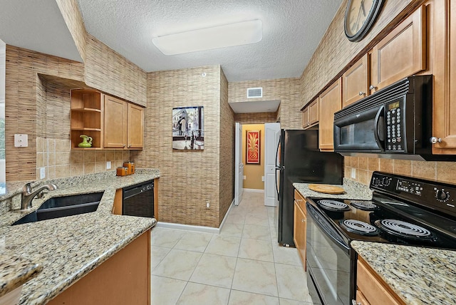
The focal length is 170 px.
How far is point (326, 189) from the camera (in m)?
1.842
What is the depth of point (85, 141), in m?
2.234
